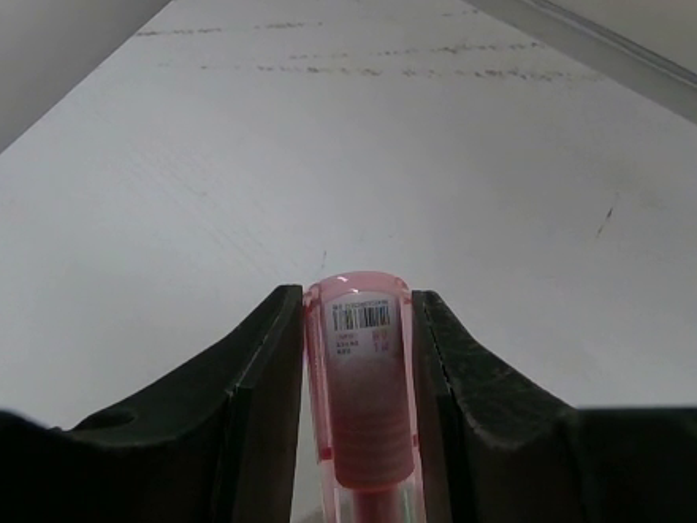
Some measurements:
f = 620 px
Which is farther from the spot the photo was taken from, the point at (482, 116) or the point at (366, 377)?
the point at (482, 116)
What margin of depth does the point at (249, 146) have over the point at (618, 195) in centimetres?
5.8 centimetres
Estimate how far the point at (366, 377) lies from the point at (482, 116) in the physical scene. [centimetres]
20.5 centimetres
The point at (159, 265) is how far from the point at (618, 195) in centimetres?
22.5 centimetres
distance camera the point at (159, 265)
[centimetres]
31.8 centimetres
Report the depth value at the point at (590, 176). [centimetres]
28.2 centimetres
What is the distance between the camera and the point at (225, 308) in centimetres?
30.1 centimetres
